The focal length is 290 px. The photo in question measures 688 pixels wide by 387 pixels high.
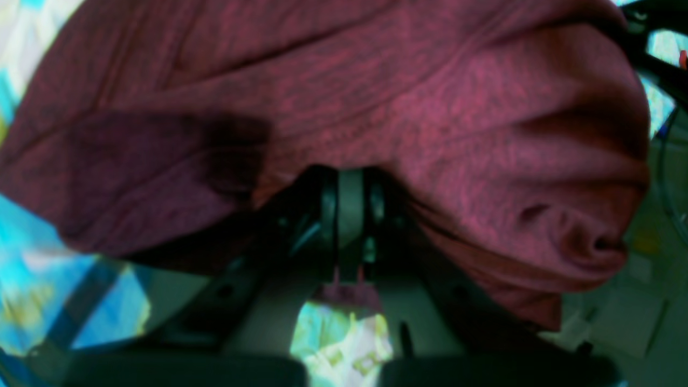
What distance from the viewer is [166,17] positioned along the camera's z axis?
74 mm

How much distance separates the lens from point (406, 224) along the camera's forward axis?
0.085 m

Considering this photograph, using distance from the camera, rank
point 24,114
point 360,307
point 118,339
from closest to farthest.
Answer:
1. point 24,114
2. point 118,339
3. point 360,307

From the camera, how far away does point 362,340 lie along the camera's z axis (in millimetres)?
141

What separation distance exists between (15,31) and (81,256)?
0.057 meters

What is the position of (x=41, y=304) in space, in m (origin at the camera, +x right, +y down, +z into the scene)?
(-0.082, 0.030, 0.079)

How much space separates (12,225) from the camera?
2.85 inches

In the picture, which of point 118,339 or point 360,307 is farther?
point 360,307

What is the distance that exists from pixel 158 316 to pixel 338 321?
0.071 metres

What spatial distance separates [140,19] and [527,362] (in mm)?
106

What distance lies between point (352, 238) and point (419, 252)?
26 mm

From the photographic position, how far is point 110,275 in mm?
84

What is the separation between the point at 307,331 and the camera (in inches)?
4.89

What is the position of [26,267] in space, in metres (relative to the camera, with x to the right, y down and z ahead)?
(-0.082, 0.019, 0.076)

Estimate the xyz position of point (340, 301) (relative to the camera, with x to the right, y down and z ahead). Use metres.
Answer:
(-0.001, 0.048, 0.129)

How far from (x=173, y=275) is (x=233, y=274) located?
3.6cm

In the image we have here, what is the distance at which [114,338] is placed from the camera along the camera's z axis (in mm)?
88

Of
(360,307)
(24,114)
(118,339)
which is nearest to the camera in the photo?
(24,114)

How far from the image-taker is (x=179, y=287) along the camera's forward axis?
92 millimetres

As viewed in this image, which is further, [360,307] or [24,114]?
[360,307]

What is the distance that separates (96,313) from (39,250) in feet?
0.076

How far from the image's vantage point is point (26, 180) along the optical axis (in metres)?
0.069
